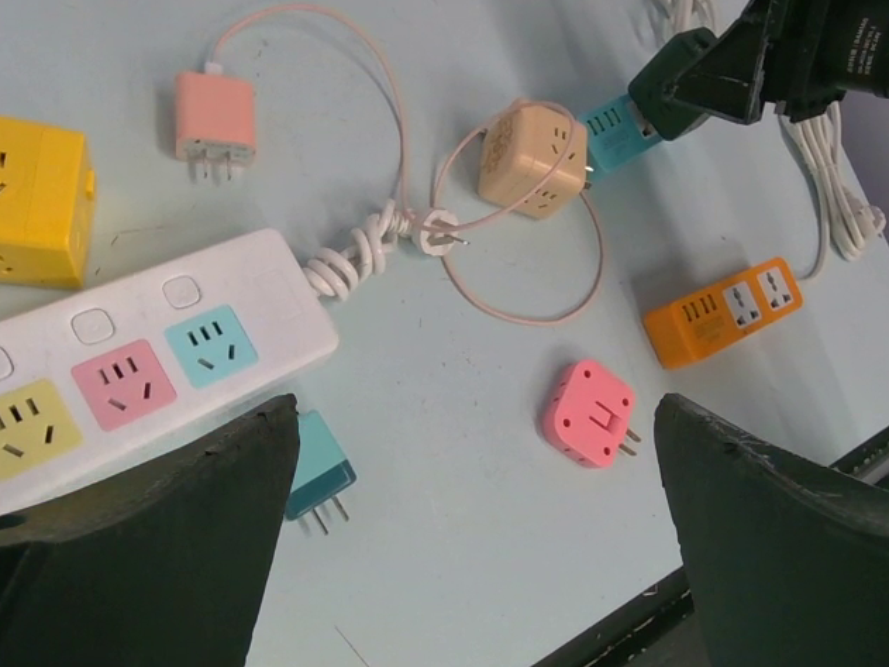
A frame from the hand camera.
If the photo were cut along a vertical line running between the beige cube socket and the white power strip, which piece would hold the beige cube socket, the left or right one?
Right
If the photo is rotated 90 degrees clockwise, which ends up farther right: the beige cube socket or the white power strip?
The beige cube socket
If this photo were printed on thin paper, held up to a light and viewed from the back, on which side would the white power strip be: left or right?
Right
